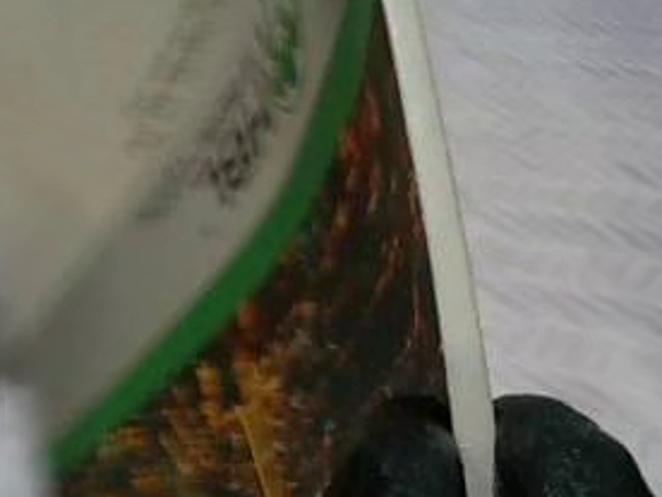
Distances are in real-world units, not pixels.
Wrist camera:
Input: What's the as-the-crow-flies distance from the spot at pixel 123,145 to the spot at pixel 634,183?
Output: approx. 49.4 centimeters
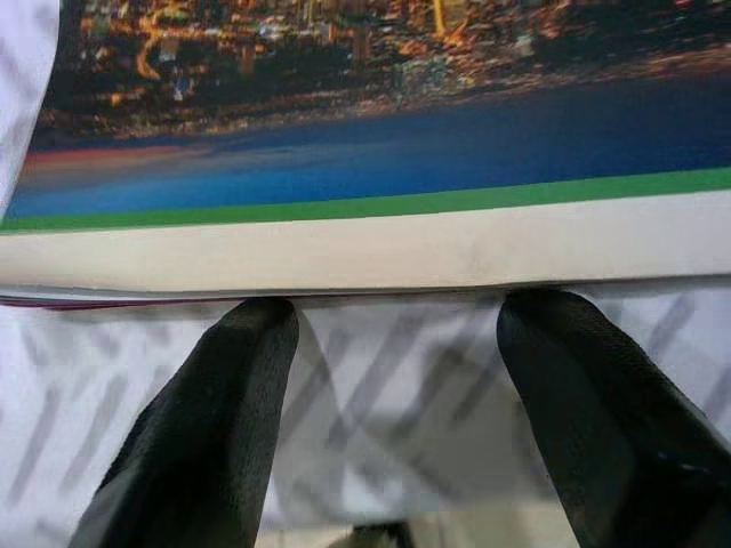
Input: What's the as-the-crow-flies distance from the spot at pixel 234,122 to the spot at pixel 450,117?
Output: approx. 5.3 centimeters
